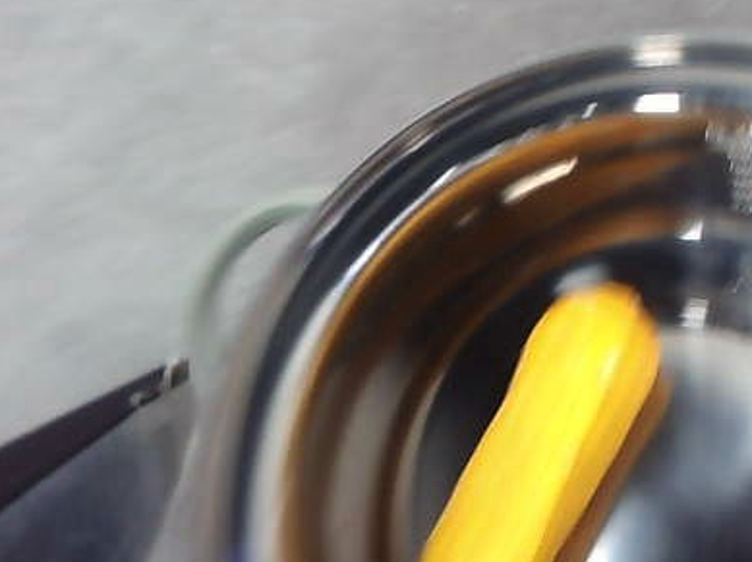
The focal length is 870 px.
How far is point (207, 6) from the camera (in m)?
0.52
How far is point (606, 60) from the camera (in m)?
0.26
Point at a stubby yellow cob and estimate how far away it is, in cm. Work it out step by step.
Position in the image: (586, 373)
Opposite edges: (471, 461), (578, 515)
Size in the image = √((578 - 471)² + (515 - 461)²) = 120 px
Physical size ≈ 3.6 cm
Depth = focal length × physical size / size in the image = 870 × 3.6 / 120 = 26.1 cm
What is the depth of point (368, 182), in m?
0.26
